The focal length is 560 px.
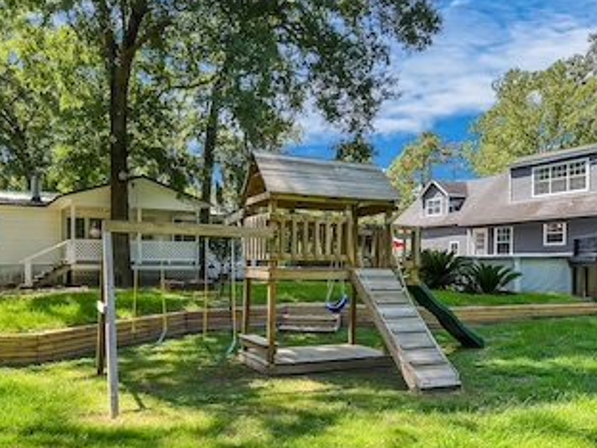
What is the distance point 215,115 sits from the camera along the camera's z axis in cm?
1603

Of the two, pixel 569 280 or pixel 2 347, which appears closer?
pixel 2 347

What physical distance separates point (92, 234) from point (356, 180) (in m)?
13.9

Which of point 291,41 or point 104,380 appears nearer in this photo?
point 104,380

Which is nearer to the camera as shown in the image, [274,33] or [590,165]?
[274,33]

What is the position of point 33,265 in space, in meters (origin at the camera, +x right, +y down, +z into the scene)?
(-9.33, 1.49, 19.56)

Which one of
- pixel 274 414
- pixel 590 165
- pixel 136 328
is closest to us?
pixel 274 414

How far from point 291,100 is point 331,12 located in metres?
2.40

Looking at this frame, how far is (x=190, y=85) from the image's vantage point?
58.2ft

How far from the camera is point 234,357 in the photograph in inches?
329

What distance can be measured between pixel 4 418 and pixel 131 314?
4.96 meters

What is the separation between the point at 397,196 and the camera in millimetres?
8369

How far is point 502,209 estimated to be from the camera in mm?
27356

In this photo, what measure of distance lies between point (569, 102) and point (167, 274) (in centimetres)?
2856

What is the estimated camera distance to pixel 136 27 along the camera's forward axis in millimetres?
14219

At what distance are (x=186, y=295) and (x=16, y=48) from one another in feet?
32.3

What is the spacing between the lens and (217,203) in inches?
1103

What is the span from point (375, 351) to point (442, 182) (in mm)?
25435

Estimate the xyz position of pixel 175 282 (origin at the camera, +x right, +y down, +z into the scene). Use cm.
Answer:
(-420, 202, 1887)

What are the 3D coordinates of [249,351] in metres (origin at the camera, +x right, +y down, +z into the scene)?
(-0.71, 1.87, 8.03)

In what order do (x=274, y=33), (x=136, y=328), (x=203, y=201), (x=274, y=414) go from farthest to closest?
(x=203, y=201) > (x=274, y=33) > (x=136, y=328) > (x=274, y=414)

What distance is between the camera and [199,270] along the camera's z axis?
21238 millimetres

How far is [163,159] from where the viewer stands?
703 inches
